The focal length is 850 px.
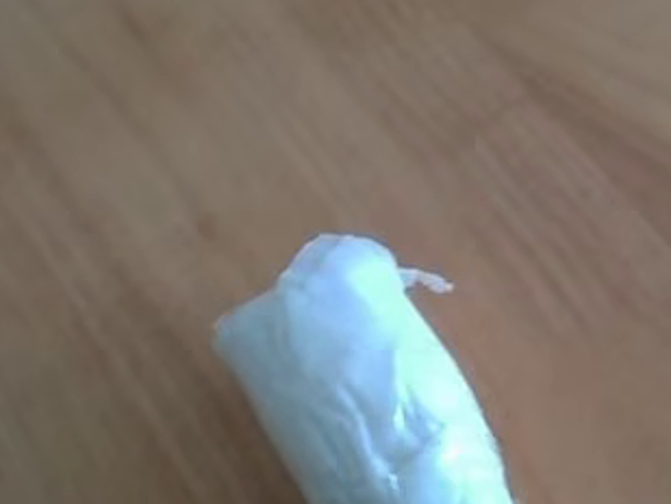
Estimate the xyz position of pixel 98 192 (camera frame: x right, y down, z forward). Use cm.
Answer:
(-7.0, -1.7, 27.2)

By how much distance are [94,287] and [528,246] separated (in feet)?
0.414

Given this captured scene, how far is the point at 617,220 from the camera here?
0.816 ft

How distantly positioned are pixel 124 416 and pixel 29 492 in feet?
0.099

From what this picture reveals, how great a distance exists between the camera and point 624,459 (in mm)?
216

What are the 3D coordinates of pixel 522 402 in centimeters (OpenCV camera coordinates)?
(5.1, 4.1, 22.6)

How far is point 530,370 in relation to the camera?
0.230 metres

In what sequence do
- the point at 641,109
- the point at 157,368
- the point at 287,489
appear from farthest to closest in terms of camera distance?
the point at 641,109
the point at 157,368
the point at 287,489

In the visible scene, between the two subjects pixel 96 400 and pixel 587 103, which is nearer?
pixel 96 400

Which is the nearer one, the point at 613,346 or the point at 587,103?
the point at 613,346

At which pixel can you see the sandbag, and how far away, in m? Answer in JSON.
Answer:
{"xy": [391, 424], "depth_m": 0.181}

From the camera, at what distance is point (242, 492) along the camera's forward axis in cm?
22.4

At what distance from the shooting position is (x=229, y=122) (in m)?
0.279

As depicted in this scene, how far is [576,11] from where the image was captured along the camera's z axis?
0.940 ft

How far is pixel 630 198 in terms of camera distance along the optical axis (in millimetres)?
252

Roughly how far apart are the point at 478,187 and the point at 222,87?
0.089 meters

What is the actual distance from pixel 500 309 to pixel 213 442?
8.7 cm

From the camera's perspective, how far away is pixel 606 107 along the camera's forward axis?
268mm
